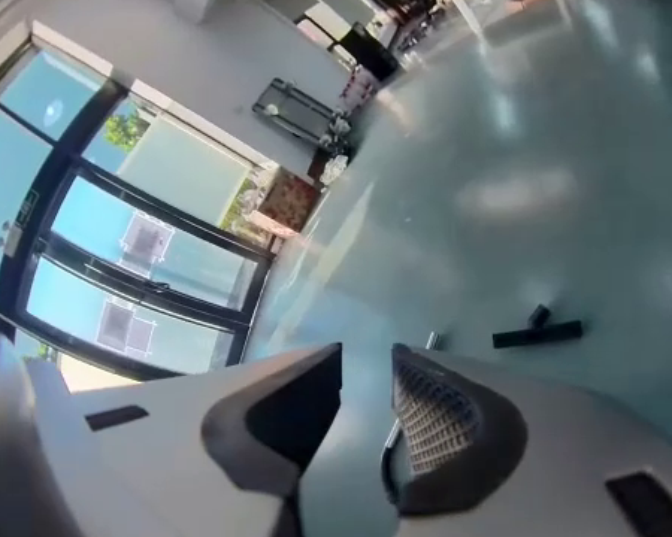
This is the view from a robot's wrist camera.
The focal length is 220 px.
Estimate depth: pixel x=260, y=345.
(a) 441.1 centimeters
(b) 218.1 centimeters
b
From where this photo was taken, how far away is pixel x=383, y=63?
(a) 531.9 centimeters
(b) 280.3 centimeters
b
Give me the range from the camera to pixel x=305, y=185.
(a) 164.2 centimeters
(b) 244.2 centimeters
b
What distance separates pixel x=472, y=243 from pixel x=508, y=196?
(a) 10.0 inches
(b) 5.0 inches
a
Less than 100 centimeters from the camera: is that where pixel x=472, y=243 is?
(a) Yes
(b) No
a
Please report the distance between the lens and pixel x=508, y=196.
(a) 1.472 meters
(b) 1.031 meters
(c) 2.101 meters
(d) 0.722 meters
d
